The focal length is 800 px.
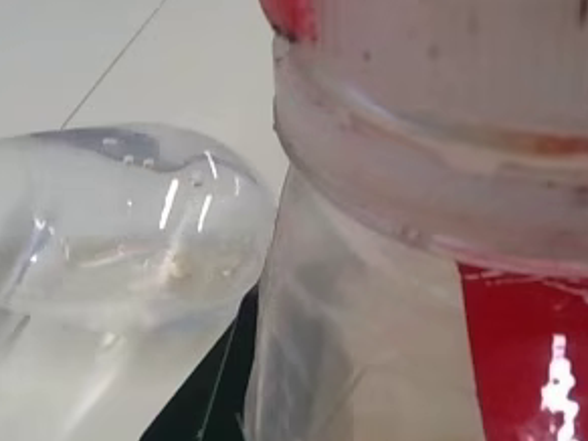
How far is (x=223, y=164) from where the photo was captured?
254 millimetres

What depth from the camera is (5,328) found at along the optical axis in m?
0.285

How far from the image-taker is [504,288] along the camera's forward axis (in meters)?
0.059

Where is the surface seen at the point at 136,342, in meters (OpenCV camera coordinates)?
(-0.050, 0.040, 0.269)

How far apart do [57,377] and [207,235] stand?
0.222 ft

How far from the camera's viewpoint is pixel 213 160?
0.834 ft

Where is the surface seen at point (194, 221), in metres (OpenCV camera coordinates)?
(-0.029, 0.000, 0.249)

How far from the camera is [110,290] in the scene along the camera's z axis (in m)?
0.255

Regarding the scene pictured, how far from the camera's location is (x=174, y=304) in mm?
254

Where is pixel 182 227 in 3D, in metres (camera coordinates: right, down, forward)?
(-0.033, 0.002, 0.249)

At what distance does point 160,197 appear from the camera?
25.0cm

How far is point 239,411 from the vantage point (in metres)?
0.068

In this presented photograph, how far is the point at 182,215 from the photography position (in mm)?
249
